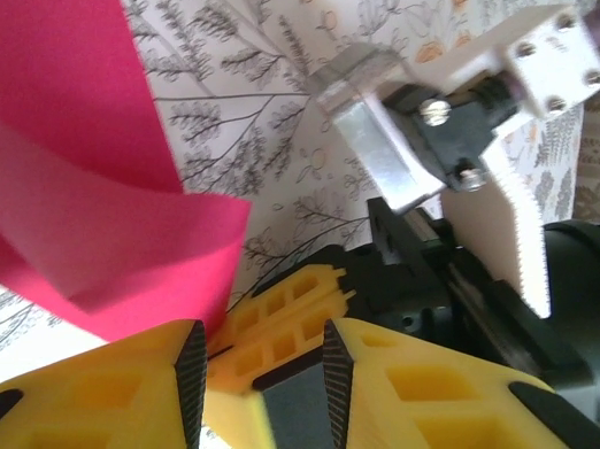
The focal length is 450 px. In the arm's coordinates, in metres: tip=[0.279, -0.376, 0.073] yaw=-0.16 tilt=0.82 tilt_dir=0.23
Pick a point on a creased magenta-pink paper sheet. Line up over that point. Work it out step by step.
Creased magenta-pink paper sheet: at (29, 164)
Spot straight below the gripper: (146, 275)
Error right in the picture ≈ -0.027 m
Error up in the picture ≈ 0.035 m
Picture right, in the arm's axes = (cos(yaw), sin(yaw)) = (cos(-0.16), sin(-0.16)) = (0.987, -0.159)
Picture up, in the arm's axes = (-sin(yaw), cos(yaw)) = (0.159, 0.987)
Move = error right · picture right + error up · picture up = -0.027 · (0.987, -0.159) + 0.035 · (0.159, 0.987) = (-0.021, 0.039) m
New position = tip + move = (0.279, -0.376) + (-0.021, 0.039) = (0.258, -0.337) m
Length of the move = √((-0.021)² + 0.039²) = 0.044 m
Lined up before the move (within 0.02 m)? 0.044 ≥ 0.02, so no
